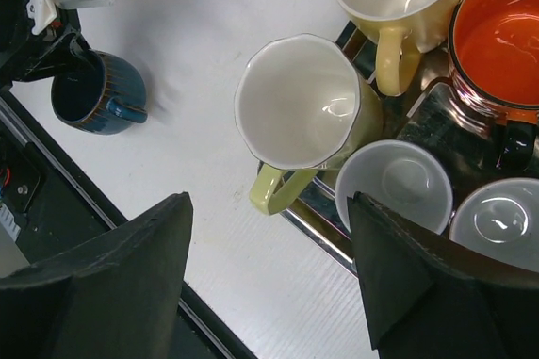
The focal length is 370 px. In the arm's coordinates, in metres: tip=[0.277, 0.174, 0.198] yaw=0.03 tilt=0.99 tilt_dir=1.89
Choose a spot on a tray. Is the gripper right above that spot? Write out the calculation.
Tray: at (428, 116)
Going straight down, the gripper lands at: (332, 192)
Offset right in the picture: about 0.056 m
Offset up in the picture: about 0.057 m
Picture right, in the arm's axes = (cos(yaw), sin(yaw)) = (cos(0.03), sin(0.03)) = (1.000, 0.030)
Picture up, in the arm's axes = (-sin(yaw), cos(yaw)) = (-0.030, 1.000)
Move = offset right * picture right + offset up * picture up = 0.056 * (1.000, 0.030) + 0.057 * (-0.030, 1.000) = (0.054, 0.059) m
Target = tip + move = (0.277, 0.174) + (0.054, 0.059) = (0.331, 0.233) m
Length of the move = sqrt(0.054^2 + 0.059^2) = 0.080 m
Lined up (within 0.02 m)? 0.080 >= 0.02, so no
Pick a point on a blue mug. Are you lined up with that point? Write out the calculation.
Blue mug: at (101, 101)
Going straight down, the gripper lands at: (332, 192)
Offset right in the picture: about -0.226 m
Offset up in the picture: about 0.083 m
Picture right, in the arm's axes = (cos(yaw), sin(yaw)) = (cos(0.03), sin(0.03)) = (1.000, 0.030)
Picture up, in the arm's axes = (-sin(yaw), cos(yaw)) = (-0.030, 1.000)
Move = offset right * picture right + offset up * picture up = -0.226 * (1.000, 0.030) + 0.083 * (-0.030, 1.000) = (-0.228, 0.076) m
Target = tip + move = (0.277, 0.174) + (-0.228, 0.076) = (0.049, 0.250) m
Length of the move = sqrt((-0.228)^2 + 0.076^2) = 0.240 m
Lined up (within 0.02 m)? 0.240 >= 0.02, so no
